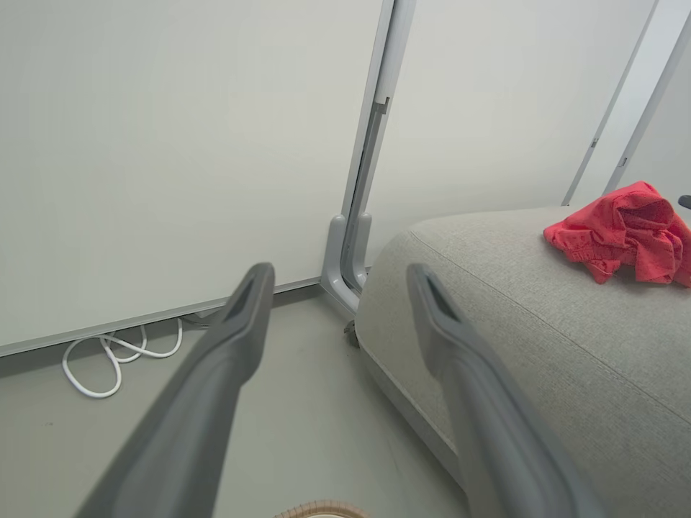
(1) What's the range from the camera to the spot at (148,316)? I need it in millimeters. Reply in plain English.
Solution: From the lens, the spot at (148,316) is about 654mm away.
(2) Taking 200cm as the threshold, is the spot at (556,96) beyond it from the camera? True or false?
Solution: false
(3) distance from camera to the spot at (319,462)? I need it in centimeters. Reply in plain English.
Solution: The range from the camera to the spot at (319,462) is 54.9cm.
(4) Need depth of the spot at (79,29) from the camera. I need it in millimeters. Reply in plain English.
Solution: The spot at (79,29) lies at roughly 406mm from the camera.
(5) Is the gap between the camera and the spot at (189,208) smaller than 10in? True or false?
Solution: false
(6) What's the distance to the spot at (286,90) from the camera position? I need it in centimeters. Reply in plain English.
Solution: The estimated depth of the spot at (286,90) from the camera is 58.7cm.
